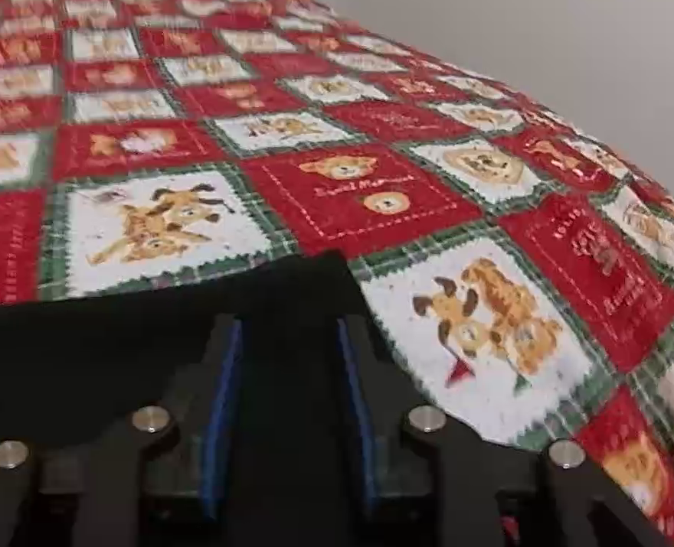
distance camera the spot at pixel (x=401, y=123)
Approximately 329 mm.
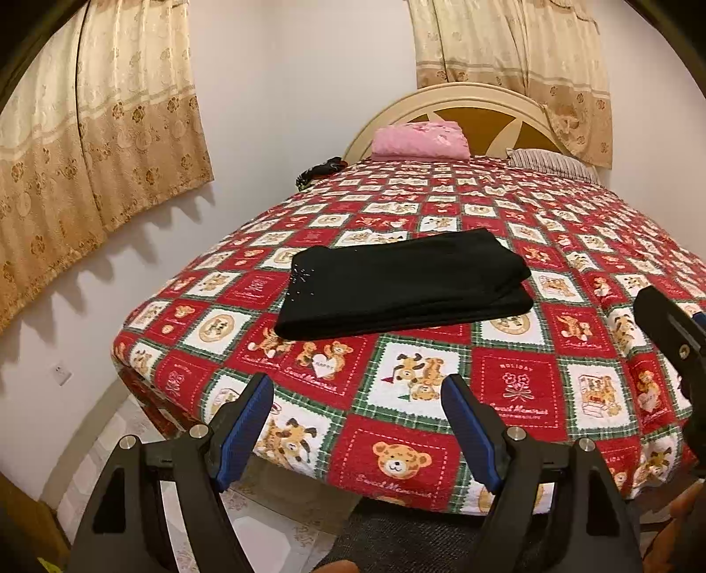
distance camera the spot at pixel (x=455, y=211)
Approximately 556 mm.
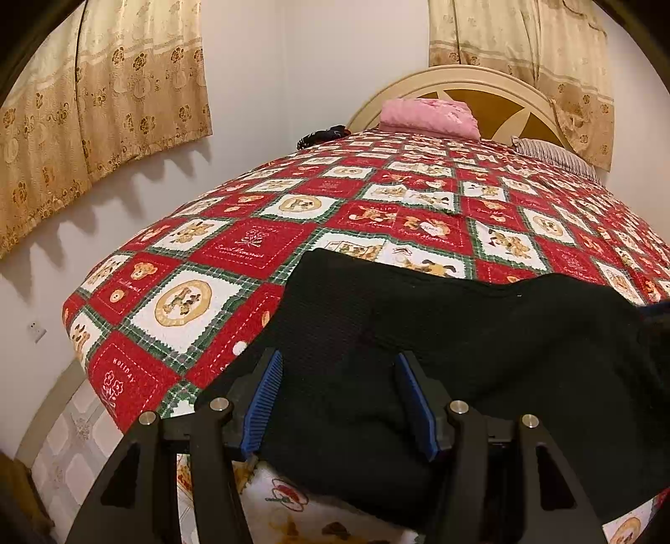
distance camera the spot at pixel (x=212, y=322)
Approximately 160 mm.
